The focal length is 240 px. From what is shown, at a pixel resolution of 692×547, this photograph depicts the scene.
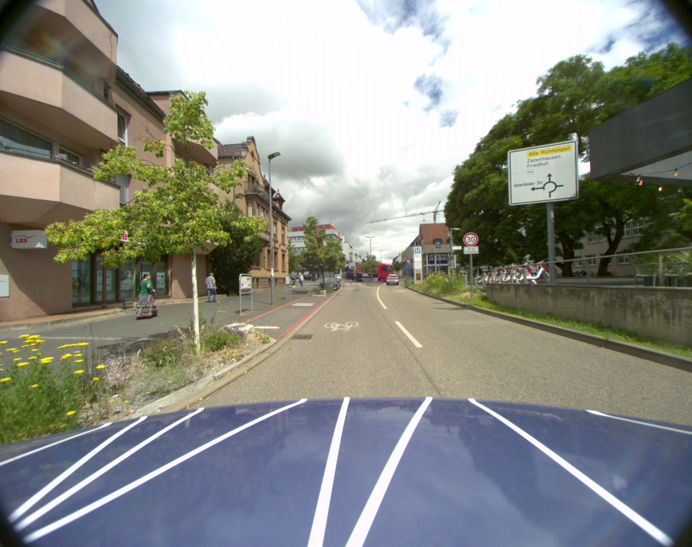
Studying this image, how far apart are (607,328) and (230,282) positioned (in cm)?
1866

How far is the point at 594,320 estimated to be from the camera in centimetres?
559

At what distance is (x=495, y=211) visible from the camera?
69.6 ft

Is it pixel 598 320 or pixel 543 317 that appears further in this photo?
pixel 543 317

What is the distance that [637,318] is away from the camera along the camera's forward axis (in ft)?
15.5

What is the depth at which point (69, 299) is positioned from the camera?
338 inches

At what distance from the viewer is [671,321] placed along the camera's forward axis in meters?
4.17

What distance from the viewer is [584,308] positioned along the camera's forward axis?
589 centimetres

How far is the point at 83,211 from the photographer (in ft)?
24.9

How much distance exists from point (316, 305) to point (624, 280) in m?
17.6

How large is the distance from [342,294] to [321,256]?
12.6 ft

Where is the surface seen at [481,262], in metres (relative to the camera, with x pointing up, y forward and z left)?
(1.38, 25.08, -13.85)

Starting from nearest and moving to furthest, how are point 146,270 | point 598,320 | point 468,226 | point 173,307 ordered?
point 146,270 → point 598,320 → point 173,307 → point 468,226

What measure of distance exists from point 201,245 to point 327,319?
19.7 ft

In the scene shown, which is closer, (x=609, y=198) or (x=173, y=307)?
(x=173, y=307)

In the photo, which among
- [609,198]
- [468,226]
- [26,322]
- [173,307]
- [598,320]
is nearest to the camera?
[598,320]

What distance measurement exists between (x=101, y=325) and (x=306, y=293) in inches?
590

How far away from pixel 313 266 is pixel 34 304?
49.3ft

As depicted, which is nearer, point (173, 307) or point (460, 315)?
point (460, 315)

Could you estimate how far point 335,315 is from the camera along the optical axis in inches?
413

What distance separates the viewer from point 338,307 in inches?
517

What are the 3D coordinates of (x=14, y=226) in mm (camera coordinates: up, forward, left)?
(1414, 6851, 9378)

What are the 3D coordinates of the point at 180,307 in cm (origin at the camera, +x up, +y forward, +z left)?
(-161, 1250, 861)
